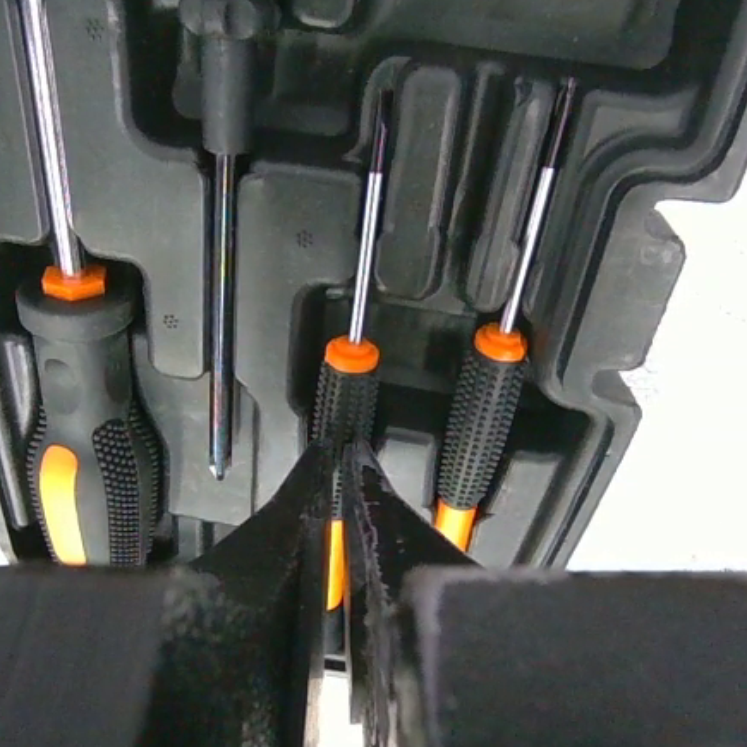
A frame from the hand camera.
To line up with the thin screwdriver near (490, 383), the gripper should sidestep right.
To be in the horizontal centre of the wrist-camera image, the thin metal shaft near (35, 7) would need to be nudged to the right.
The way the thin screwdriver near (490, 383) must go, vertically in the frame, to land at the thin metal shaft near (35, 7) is up.
